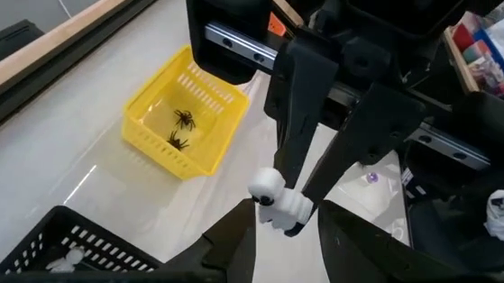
**Question:** With respect to the camera, is the black basket seen at column 64, row 231 moved farther or closer when it's brought to the spider seen at column 186, row 119?
**Answer:** farther

**Question:** Estimate from the photo: is the yellow basket seen at column 182, row 89 within 20 centimetres of the gripper's fingertips in a straight line?
**Answer:** no

**Question:** Which way in the image, up or down, should the robot move the spider seen at column 186, row 119 to put it at the black basket seen at column 64, row 231?
**Answer:** down

**Question:** Judging by the picture, is the gripper right of the black basket seen at column 64, row 231 or left of it?
**Answer:** right

**Question:** Compared with the spider seen at column 186, row 119, is the black basket seen at column 64, row 231 on the right or the left in the picture?
**Answer:** left

